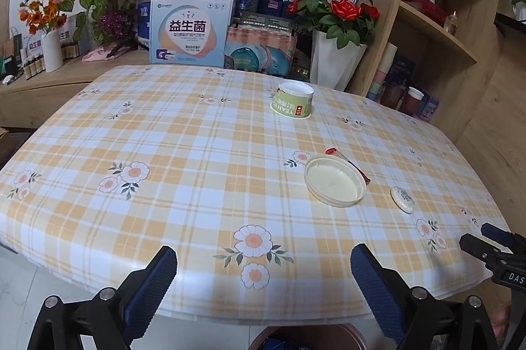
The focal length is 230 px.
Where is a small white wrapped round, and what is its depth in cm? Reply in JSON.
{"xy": [403, 199], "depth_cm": 30.1}
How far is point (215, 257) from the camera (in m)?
0.21
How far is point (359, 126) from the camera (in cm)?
47.4
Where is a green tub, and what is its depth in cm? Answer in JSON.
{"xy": [292, 105], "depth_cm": 41.2}
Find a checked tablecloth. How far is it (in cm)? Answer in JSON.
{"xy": [190, 166], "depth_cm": 28.5}
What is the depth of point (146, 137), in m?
0.31
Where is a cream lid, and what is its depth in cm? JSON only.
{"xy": [335, 183], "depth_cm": 31.4}
